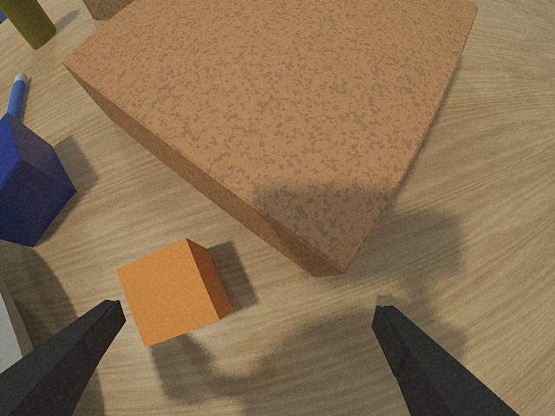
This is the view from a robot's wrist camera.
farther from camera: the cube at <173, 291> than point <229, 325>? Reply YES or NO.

NO

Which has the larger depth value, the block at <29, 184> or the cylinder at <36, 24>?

cylinder

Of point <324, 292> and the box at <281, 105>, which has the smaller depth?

box at <281, 105>

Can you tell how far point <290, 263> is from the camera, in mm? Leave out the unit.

108

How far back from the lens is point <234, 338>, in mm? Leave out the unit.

100

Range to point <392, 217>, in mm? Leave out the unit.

114

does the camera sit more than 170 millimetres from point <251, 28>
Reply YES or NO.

NO

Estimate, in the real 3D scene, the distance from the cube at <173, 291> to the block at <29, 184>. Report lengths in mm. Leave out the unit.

85

